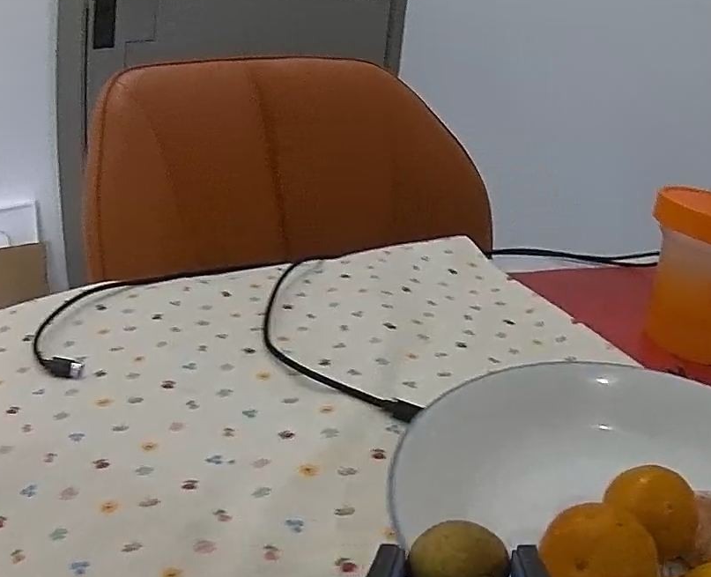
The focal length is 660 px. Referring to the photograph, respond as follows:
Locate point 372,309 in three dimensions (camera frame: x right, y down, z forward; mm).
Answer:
(11, 14, 434)

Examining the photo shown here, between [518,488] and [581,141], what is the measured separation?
101.3cm

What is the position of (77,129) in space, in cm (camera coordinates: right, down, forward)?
(-67.7, -40.2, 146.6)

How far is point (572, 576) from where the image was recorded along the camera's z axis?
185mm

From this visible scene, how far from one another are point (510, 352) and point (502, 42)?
1.114 m

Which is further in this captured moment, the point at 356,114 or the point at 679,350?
the point at 356,114

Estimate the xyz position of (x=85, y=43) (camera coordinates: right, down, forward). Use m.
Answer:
(-0.655, -0.600, 1.401)

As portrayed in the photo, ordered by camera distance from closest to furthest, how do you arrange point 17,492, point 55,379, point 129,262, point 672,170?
point 17,492 < point 55,379 < point 129,262 < point 672,170

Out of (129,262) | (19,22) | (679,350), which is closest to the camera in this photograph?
(679,350)

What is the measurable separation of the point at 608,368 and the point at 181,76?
48.6cm

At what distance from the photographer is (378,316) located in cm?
42.3

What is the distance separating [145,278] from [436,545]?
0.382 m

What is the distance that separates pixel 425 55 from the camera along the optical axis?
1.611m

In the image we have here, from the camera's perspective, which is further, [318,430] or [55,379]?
[55,379]

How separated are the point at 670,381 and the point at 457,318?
0.564 ft

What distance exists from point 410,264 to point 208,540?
32.4 cm

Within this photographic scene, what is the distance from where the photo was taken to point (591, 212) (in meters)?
1.142

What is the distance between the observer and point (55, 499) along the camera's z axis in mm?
254

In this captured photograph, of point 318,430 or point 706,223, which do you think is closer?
point 318,430

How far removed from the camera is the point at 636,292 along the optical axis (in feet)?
1.694

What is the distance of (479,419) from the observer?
27.0 cm

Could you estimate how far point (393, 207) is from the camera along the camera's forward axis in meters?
0.734

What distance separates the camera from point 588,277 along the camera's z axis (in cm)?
54.3
